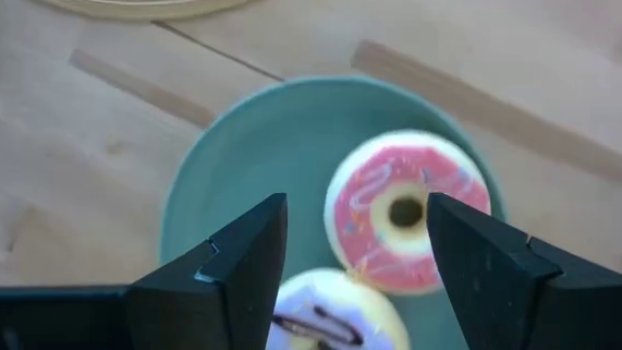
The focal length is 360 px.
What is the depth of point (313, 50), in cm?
20.3
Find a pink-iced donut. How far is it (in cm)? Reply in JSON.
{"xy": [406, 216], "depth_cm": 18.7}
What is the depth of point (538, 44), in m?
0.194
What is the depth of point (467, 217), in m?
0.087
